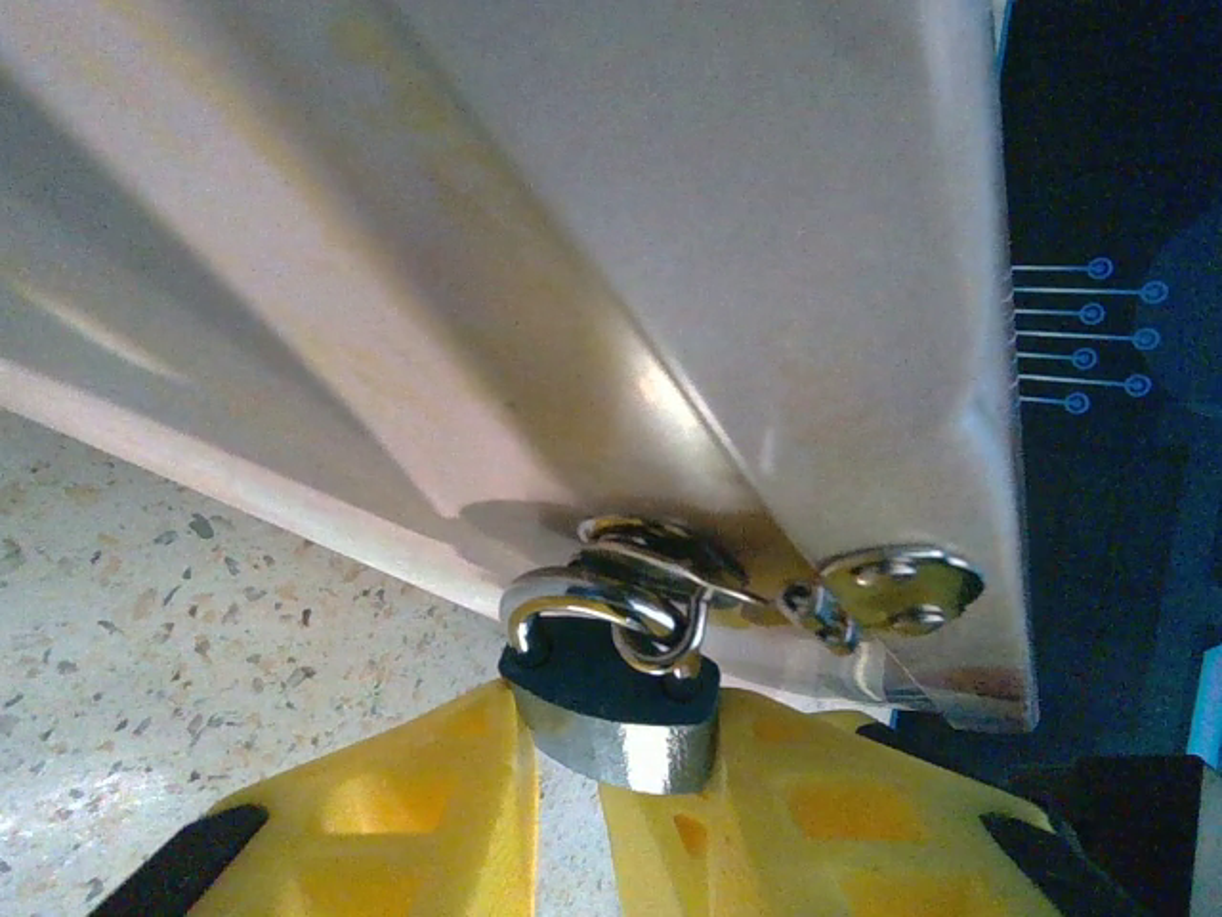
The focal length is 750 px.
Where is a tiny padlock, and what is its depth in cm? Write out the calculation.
Position in the image: (634, 726)
Edge pixels: (500, 673), (718, 685)
Apparent span = √((718 - 500)² + (685 - 673)²) = 218 px
True span ≈ 2.5 cm
Distance from the camera = focal length × true span / apparent span = 750 × 2.5 / 218 = 8.6 cm
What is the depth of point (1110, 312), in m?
0.60
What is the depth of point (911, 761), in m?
0.07
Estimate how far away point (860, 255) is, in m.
0.04
